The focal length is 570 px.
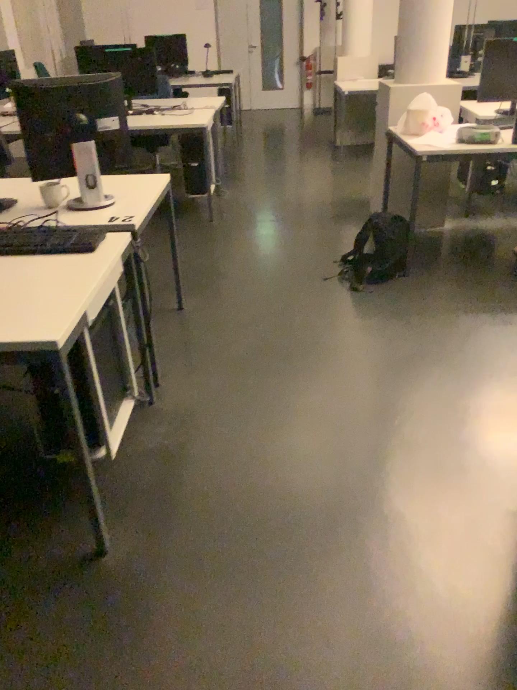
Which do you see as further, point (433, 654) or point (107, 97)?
point (107, 97)

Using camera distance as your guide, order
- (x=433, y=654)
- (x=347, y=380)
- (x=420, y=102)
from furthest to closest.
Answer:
(x=420, y=102) > (x=347, y=380) > (x=433, y=654)

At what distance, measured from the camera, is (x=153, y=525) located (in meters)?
1.79

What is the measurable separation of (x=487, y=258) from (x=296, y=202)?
1852 mm

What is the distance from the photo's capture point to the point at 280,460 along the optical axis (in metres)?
2.04

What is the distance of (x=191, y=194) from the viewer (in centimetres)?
468

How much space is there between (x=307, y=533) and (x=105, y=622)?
2.05ft

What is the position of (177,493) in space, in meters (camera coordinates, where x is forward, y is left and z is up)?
(1.91, 0.27, -0.52)

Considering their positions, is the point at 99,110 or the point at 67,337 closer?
the point at 67,337

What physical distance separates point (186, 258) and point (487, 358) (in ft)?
6.86

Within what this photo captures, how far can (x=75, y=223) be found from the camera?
214cm

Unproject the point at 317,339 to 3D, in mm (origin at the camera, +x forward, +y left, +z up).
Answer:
(2801, -298, -10)

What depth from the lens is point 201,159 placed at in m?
4.63

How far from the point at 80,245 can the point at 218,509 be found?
100 centimetres

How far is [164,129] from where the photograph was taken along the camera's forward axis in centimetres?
438

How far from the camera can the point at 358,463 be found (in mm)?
2010

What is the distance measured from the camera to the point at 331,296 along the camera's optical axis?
127 inches

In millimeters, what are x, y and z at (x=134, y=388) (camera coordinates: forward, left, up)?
(2322, 503, -207)

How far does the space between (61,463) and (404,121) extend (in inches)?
118

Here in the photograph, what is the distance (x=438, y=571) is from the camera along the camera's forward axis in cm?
161

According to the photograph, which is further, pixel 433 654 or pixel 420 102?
pixel 420 102

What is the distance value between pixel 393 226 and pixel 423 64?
1.32 m

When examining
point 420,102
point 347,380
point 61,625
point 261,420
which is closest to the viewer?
point 61,625
